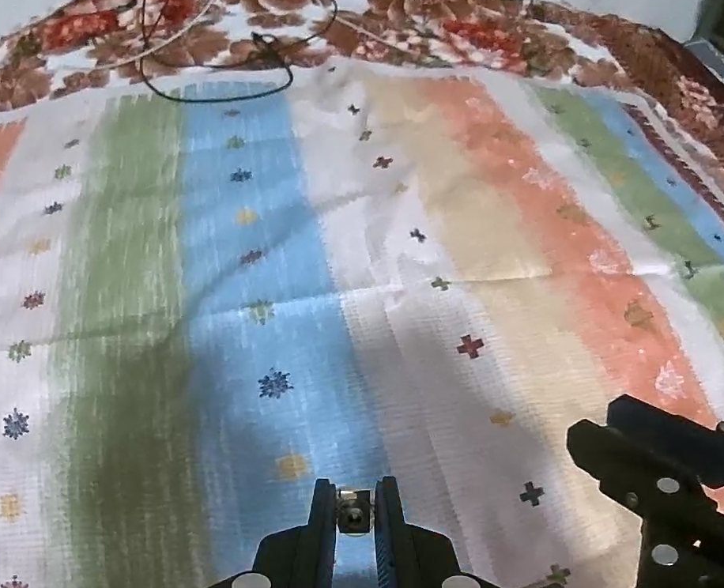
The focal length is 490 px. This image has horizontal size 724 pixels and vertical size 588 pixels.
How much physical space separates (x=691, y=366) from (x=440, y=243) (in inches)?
10.36

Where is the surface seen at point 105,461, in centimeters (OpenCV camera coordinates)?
(-16.0, 9.8, 25.8)

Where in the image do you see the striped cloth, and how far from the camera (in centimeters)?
(107, 297), 34.1 centimeters

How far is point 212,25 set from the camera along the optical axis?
68.1cm

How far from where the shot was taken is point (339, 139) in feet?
1.67

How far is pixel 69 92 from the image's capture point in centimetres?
55.1

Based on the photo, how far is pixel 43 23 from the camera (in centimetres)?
63.2

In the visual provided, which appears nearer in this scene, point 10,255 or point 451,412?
point 451,412

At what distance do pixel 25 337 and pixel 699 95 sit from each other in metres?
1.25

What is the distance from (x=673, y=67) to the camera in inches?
33.50

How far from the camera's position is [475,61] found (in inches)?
28.53

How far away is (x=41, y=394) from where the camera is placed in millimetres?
278

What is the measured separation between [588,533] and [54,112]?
72.4 cm

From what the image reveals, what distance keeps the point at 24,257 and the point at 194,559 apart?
308 mm

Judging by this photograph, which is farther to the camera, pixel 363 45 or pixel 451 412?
pixel 363 45

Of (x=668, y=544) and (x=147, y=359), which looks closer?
(x=668, y=544)

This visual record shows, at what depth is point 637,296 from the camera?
0.42 m

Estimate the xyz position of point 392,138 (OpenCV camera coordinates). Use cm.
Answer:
(3.4, -17.4, 52.2)
